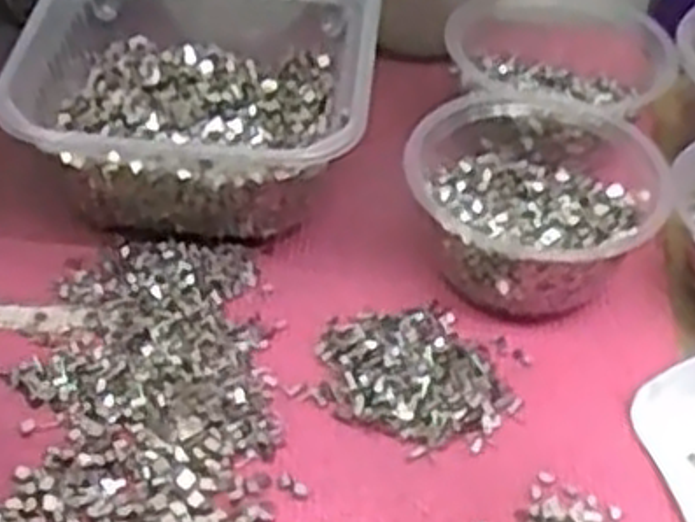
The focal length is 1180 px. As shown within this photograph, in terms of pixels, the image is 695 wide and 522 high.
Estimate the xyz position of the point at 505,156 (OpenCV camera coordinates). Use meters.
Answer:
(0.078, -0.052, 0.590)

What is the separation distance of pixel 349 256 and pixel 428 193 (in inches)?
2.29

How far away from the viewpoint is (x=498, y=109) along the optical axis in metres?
0.594

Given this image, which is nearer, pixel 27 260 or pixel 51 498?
pixel 51 498

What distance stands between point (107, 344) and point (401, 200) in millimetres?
157

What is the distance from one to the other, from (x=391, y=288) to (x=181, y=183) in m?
0.109

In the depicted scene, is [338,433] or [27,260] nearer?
[338,433]

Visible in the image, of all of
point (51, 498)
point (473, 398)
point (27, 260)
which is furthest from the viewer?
point (27, 260)

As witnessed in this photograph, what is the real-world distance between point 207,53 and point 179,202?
13.1 cm

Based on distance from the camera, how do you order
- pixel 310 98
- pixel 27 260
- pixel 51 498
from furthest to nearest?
pixel 310 98
pixel 27 260
pixel 51 498

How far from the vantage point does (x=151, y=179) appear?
533 mm

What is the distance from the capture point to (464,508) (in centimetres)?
47.3

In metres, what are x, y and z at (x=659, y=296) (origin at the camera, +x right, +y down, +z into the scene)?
(0.147, 0.017, 0.570)

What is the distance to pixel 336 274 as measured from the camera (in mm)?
561

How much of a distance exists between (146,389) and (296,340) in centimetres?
7.5

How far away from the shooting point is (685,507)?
18.99 inches

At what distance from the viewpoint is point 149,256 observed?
1.823 feet

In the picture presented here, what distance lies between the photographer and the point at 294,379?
521 millimetres

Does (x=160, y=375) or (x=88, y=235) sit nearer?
(x=160, y=375)

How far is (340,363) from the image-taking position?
0.517m

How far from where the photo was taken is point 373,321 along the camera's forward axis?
529 mm

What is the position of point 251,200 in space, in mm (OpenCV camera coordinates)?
(-44, -28, 541)

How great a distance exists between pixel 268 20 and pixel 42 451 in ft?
0.968
